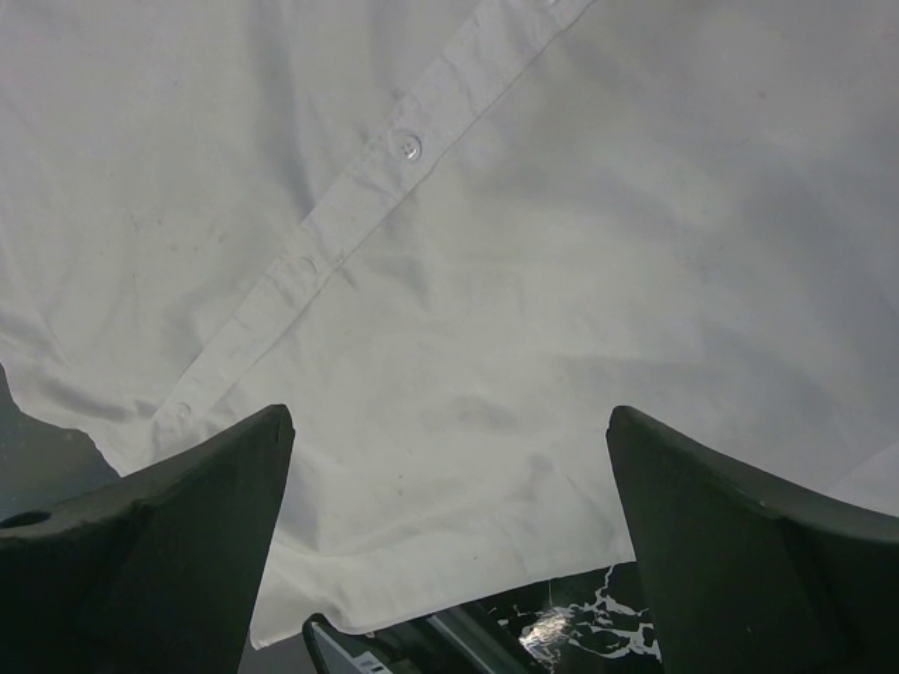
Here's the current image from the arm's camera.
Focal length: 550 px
**Question:** Need the left-right offset of the white shirt at pixel <457, 228> wrt the fingertips.
**Answer:** right: 0.3 cm

**Question:** After a 20 cm push forward along its pointing axis, is the end effector still shy of the white shirt at pixel <457, 228>? Reply YES or NO.
**Answer:** NO

